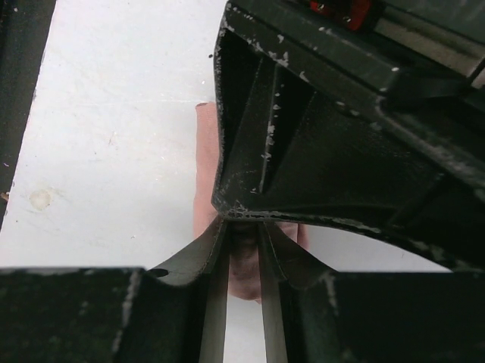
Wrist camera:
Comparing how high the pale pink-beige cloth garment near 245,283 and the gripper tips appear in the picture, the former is lower.
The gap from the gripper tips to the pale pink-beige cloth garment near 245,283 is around 34 mm.
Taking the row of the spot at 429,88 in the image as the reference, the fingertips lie below it.
